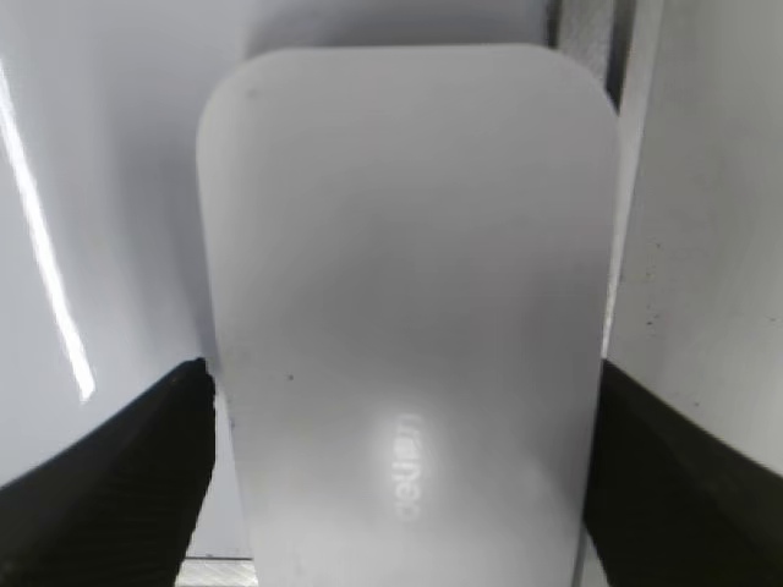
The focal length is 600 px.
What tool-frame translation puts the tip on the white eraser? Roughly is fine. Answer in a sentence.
The three-part move needed to put the fingertips on the white eraser is 0 cm right, 3 cm up and 2 cm back.
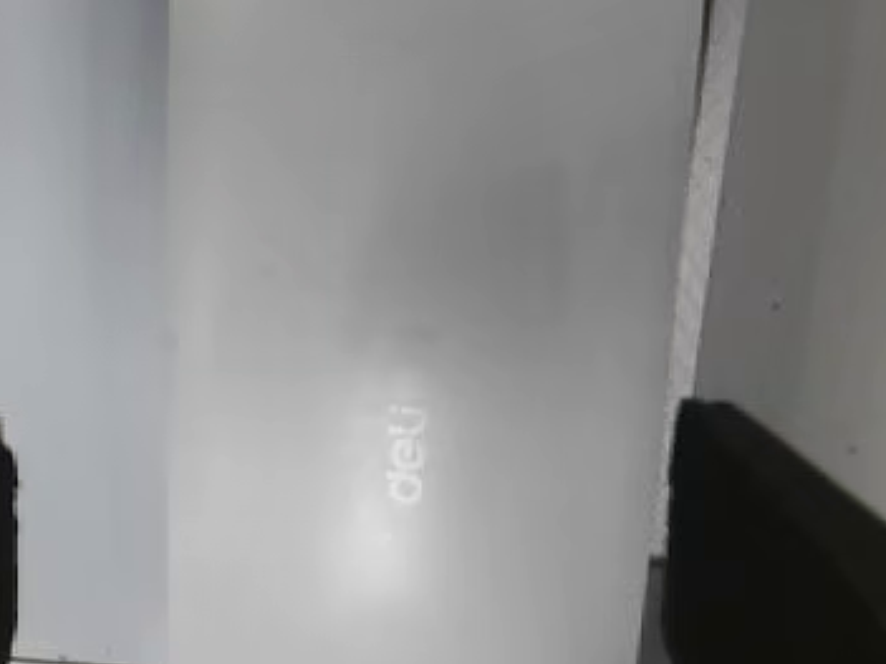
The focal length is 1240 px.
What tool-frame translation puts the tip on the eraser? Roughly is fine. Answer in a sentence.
The three-part move needed to put the fingertips on the eraser is 1 cm right, 0 cm up and 3 cm forward.
